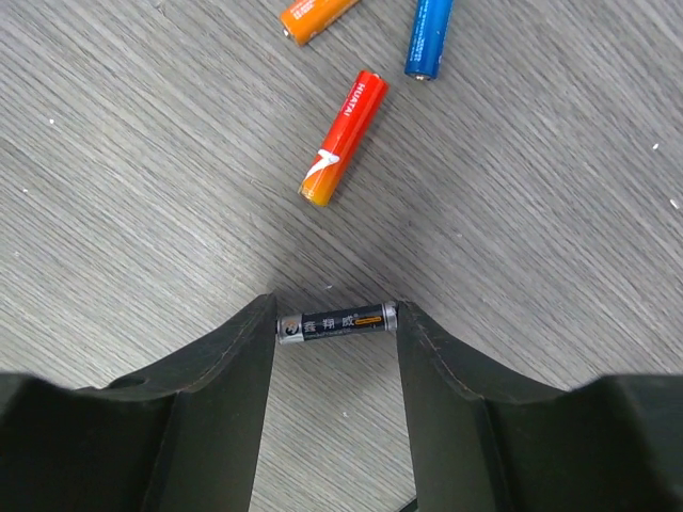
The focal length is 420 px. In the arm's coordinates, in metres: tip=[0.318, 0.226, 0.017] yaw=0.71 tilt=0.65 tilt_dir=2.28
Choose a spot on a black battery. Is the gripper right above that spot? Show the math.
Black battery: pixel (337, 321)
Where the gripper would land: (335, 306)
Gap right in the picture ≈ 0.000 m
Gap up in the picture ≈ -0.004 m
Picture right, in the arm's axes = (cos(yaw), sin(yaw)) = (cos(0.71), sin(0.71)) = (0.758, 0.652)
Picture up, in the arm's axes = (-sin(yaw), cos(yaw)) = (-0.652, 0.758)
Move = gap right × picture right + gap up × picture up = 0.000 × (0.758, 0.652) + (-0.004) × (-0.652, 0.758) = (0.003, -0.003) m
Target = tip + move = (0.318, 0.226) + (0.003, -0.003) = (0.321, 0.223) m
Distance to move = √(0.003² + (-0.003)²) = 0.004 m
Lined up (within 0.02 m)? 0.004 < 0.02, so yes
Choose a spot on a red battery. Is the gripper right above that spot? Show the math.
Red battery: pixel (342, 136)
Where the gripper would land: (335, 306)
Gap right in the picture ≈ 0.001 m
Gap up in the picture ≈ 0.058 m
Picture right, in the arm's axes = (cos(yaw), sin(yaw)) = (cos(0.71), sin(0.71)) = (0.758, 0.652)
Picture up, in the arm's axes = (-sin(yaw), cos(yaw)) = (-0.652, 0.758)
Move = gap right × picture right + gap up × picture up = 0.001 × (0.758, 0.652) + 0.058 × (-0.652, 0.758) = (-0.037, 0.045) m
Target = tip + move = (0.318, 0.226) + (-0.037, 0.045) = (0.281, 0.271) m
Distance to move = √((-0.037)² + 0.045²) = 0.058 m
Lined up (within 0.02 m)? 0.058 ≥ 0.02, so no
